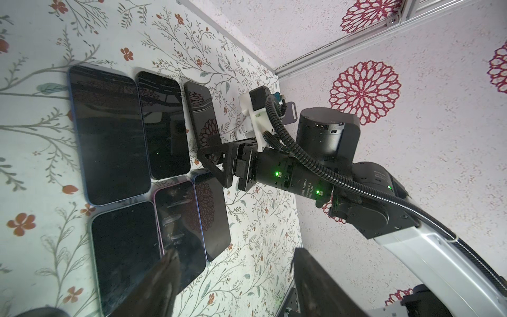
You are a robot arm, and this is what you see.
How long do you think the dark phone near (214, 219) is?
146 millimetres.
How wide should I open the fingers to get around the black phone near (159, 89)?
66 millimetres.
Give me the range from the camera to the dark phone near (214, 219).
331 millimetres.
